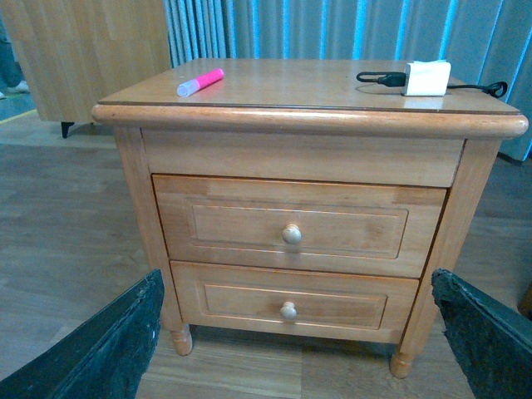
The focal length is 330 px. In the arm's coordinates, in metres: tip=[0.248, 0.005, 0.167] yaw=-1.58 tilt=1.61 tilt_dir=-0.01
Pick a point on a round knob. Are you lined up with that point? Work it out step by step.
Round knob: at (291, 233)
Spot straight below the gripper: below the picture
Gap right in the picture ≈ 0.017 m
Gap up in the picture ≈ 0.290 m
Picture right, in the arm's axes = (cos(yaw), sin(yaw)) = (cos(-1.58), sin(-1.58)) = (-0.009, -1.000)
Picture up, in the arm's axes = (-sin(yaw), cos(yaw)) = (1.000, -0.009)
Move = gap right × picture right + gap up × picture up = 0.017 × (-0.009, -1.000) + 0.290 × (1.000, -0.009) = (0.290, -0.020) m
New position = tip + move = (0.248, 0.005) + (0.290, -0.020) = (0.538, -0.015) m
Length of the move = √(0.290² + (-0.020)²) = 0.291 m
Lined up (within 0.02 m)? 0.291 ≥ 0.02, so no
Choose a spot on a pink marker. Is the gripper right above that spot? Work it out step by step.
Pink marker: at (189, 87)
Spot straight below the gripper: below the picture
Gap right in the picture ≈ -0.108 m
Gap up in the picture ≈ 0.355 m
Picture right, in the arm's axes = (cos(yaw), sin(yaw)) = (cos(-1.58), sin(-1.58)) = (-0.009, -1.000)
Picture up, in the arm's axes = (-sin(yaw), cos(yaw)) = (1.000, -0.009)
Move = gap right × picture right + gap up × picture up = -0.108 × (-0.009, -1.000) + 0.355 × (1.000, -0.009) = (0.356, 0.105) m
New position = tip + move = (0.248, 0.005) + (0.356, 0.105) = (0.604, 0.110) m
Length of the move = √(0.356² + 0.105²) = 0.371 m
Lined up (within 0.02 m)? 0.371 ≥ 0.02, so no
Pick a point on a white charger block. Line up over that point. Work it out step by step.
White charger block: at (427, 78)
Spot straight below the gripper: below the picture
Gap right in the picture ≈ 0.185 m
Gap up in the picture ≈ 0.346 m
Picture right, in the arm's axes = (cos(yaw), sin(yaw)) = (cos(-1.58), sin(-1.58)) = (-0.009, -1.000)
Picture up, in the arm's axes = (-sin(yaw), cos(yaw)) = (1.000, -0.009)
Move = gap right × picture right + gap up × picture up = 0.185 × (-0.009, -1.000) + 0.346 × (1.000, -0.009) = (0.344, -0.188) m
New position = tip + move = (0.248, 0.005) + (0.344, -0.188) = (0.592, -0.183) m
Length of the move = √(0.344² + (-0.188)²) = 0.392 m
Lined up already (within 0.02 m)? 0.392 ≥ 0.02, so no
